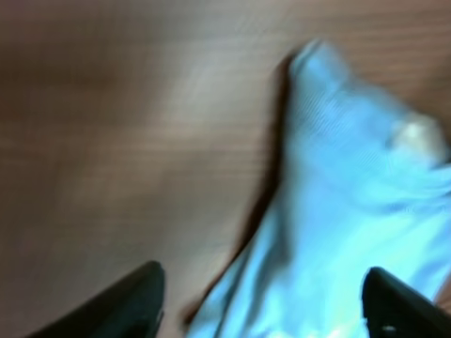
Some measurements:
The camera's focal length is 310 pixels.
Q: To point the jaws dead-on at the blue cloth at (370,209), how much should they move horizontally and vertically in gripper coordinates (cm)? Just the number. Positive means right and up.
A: 6.7, -3.6
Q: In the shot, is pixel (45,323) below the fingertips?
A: yes
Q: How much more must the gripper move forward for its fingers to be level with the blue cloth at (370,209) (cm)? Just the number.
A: 9.2
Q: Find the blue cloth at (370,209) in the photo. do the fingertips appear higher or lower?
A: lower
